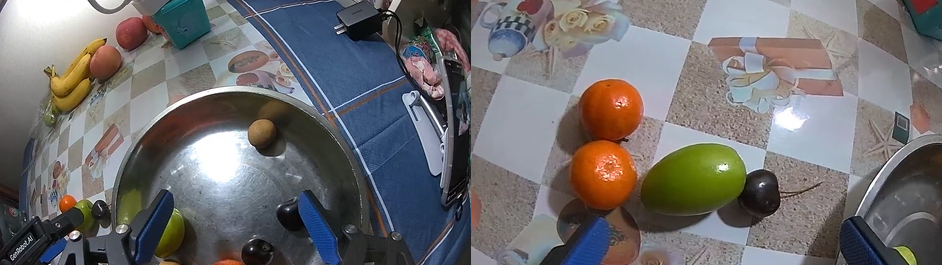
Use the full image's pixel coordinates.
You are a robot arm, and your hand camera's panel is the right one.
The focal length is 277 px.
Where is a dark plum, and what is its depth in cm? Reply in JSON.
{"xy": [759, 193], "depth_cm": 15.0}
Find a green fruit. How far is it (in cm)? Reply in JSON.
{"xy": [693, 185], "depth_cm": 13.3}
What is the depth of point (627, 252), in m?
0.15
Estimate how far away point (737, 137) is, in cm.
17.7
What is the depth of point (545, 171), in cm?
14.8
